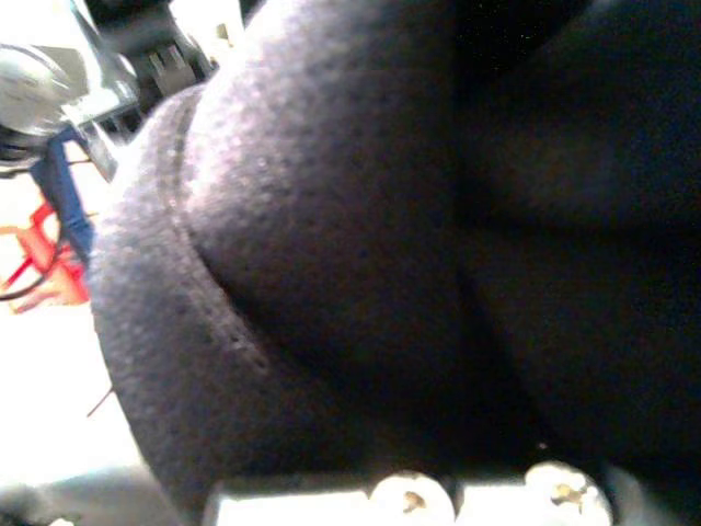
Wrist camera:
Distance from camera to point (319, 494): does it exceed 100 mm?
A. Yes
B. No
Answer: B. No
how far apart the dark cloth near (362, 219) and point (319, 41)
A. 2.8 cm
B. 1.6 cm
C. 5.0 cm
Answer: A. 2.8 cm
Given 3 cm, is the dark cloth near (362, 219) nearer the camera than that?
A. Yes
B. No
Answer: B. No
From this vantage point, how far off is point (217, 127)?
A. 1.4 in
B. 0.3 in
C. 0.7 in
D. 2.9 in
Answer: D. 2.9 in
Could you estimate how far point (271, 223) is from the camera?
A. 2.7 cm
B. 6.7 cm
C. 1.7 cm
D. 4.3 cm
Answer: B. 6.7 cm
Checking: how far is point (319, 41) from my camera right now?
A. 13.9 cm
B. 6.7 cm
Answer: B. 6.7 cm
